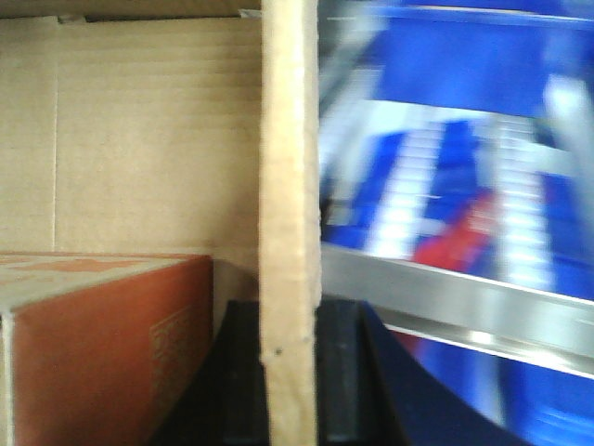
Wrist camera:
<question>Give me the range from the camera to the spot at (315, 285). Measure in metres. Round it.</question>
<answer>0.09 m</answer>
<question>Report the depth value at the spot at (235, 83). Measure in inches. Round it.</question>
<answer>11 in</answer>
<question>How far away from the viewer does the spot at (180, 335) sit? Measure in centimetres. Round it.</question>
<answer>19 cm</answer>
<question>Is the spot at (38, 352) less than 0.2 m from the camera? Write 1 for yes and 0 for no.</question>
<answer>1</answer>
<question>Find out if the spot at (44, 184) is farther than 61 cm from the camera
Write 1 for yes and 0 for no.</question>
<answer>0</answer>
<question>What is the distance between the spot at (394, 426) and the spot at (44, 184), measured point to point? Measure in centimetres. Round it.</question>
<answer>27 cm</answer>
